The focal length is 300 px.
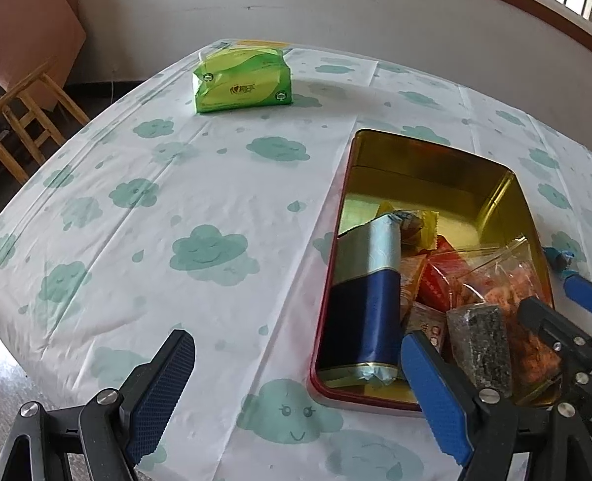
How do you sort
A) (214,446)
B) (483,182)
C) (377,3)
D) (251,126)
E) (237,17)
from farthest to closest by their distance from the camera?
(237,17) > (377,3) > (251,126) > (483,182) > (214,446)

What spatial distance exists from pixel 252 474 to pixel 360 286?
14.2 centimetres

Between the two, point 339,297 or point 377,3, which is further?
point 377,3

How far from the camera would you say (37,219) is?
27.4 centimetres

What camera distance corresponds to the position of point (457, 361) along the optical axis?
14.7 cm

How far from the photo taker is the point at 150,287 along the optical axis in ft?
0.747

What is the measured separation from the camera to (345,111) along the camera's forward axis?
15.25 inches

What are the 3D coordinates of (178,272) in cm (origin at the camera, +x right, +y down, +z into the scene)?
(-9.6, 2.6, 23.7)

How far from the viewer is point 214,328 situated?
20.9 cm

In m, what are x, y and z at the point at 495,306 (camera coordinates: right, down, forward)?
(0.116, 0.037, 0.146)

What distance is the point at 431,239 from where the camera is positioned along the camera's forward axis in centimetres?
23.7

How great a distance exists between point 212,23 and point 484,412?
162.8 centimetres

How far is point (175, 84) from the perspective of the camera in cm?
45.2

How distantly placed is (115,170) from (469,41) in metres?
1.220

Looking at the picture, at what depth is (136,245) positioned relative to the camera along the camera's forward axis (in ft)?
0.829

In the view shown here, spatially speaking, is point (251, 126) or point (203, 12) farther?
point (203, 12)

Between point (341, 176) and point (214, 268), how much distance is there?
0.157 metres

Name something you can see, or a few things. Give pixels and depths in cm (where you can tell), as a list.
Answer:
- gold tin tray (428, 154): 27.4 cm
- draped chair (19, 31)
- wooden stool (24, 115)
- cloud-print table (152, 213): 27.4 cm
- green tissue pack (243, 83): 35.8 cm
- dark bar (480, 347): 14.0 cm
